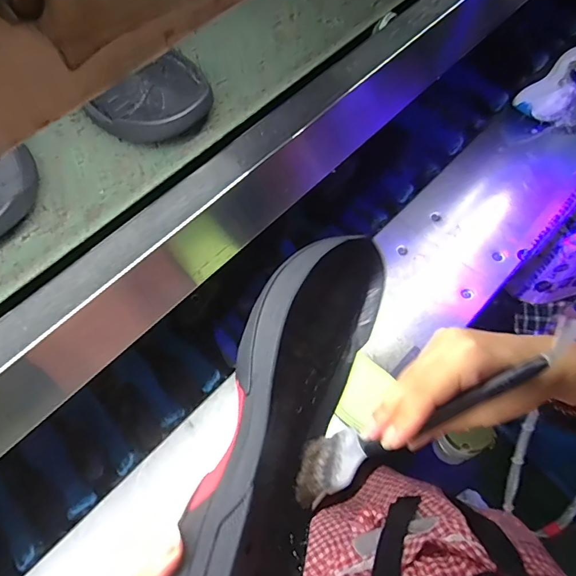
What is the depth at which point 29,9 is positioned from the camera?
0.10 meters

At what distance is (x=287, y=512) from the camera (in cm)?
28.5

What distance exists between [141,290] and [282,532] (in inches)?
25.03

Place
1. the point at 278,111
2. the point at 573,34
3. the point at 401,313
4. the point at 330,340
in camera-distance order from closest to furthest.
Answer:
1. the point at 330,340
2. the point at 278,111
3. the point at 401,313
4. the point at 573,34

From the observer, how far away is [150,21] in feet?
0.44

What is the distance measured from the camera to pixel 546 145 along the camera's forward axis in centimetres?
101.9

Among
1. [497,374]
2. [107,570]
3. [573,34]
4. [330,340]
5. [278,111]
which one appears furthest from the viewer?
[573,34]

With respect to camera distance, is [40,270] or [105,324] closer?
[40,270]

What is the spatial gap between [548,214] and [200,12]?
37.48 inches

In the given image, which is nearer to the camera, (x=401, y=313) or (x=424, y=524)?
(x=424, y=524)

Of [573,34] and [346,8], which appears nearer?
[346,8]

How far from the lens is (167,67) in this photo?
18.63 inches

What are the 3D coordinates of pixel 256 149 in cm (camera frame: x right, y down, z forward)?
(-3.0, -13.3, 42.5)

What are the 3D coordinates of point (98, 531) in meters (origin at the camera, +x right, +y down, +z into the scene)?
(-0.286, 0.368, 0.655)

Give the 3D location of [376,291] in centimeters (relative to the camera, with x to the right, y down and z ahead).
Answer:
(7.9, 0.4, 39.3)

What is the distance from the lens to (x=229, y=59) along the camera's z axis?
0.50 meters

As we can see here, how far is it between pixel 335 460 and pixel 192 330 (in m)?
0.53

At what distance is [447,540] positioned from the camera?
0.47 m

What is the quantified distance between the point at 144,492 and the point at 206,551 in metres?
0.52

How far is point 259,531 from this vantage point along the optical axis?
264mm

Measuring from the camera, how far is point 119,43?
13.3cm

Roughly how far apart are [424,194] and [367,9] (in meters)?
0.46

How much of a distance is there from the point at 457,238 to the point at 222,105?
0.59 m
